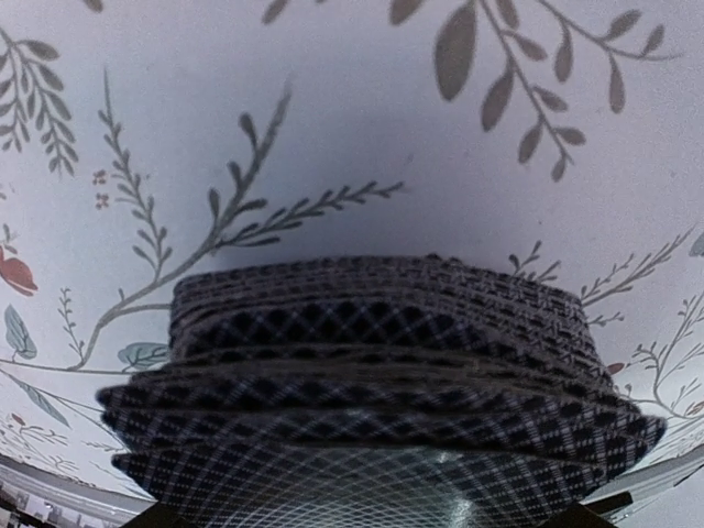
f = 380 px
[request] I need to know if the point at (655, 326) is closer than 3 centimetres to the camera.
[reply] no
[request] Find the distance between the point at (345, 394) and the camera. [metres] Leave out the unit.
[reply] 0.038
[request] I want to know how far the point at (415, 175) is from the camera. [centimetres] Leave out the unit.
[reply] 4.6
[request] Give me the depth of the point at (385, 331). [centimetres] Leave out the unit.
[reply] 4.7
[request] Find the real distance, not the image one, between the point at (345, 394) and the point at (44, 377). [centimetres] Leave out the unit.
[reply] 9.8
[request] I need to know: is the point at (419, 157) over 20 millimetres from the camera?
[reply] yes
